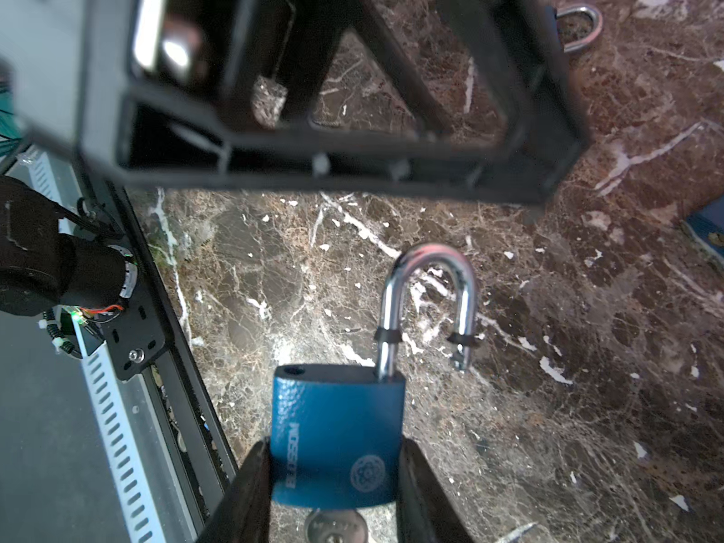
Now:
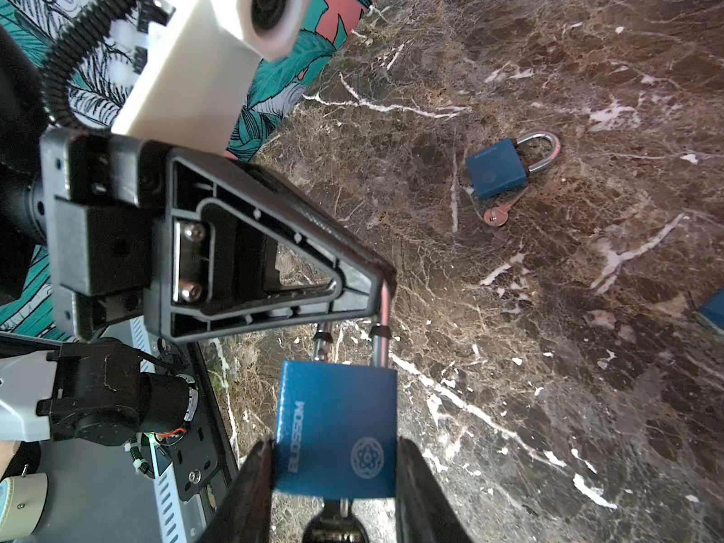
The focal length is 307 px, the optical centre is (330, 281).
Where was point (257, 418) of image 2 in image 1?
[214, 299]
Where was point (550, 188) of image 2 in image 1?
[577, 77]
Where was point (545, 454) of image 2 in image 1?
[519, 339]
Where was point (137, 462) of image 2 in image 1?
[58, 340]
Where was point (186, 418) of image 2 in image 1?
[123, 294]
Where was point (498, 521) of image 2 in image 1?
[465, 395]
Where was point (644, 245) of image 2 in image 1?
[655, 151]
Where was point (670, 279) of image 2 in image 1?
[669, 187]
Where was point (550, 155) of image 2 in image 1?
[587, 37]
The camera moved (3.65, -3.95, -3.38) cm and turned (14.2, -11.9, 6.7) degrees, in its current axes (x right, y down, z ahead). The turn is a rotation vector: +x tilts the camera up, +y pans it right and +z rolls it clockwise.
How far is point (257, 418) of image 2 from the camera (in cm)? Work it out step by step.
Match in image 1: (214, 299)
Lens distortion: small, but non-square pixels can throw off triangulation
Estimated depth ≈ 33.9 cm
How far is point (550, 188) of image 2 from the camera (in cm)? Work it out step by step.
Match in image 1: (577, 77)
Lens distortion: small, but non-square pixels can throw off triangulation
Estimated depth ≈ 25.5 cm
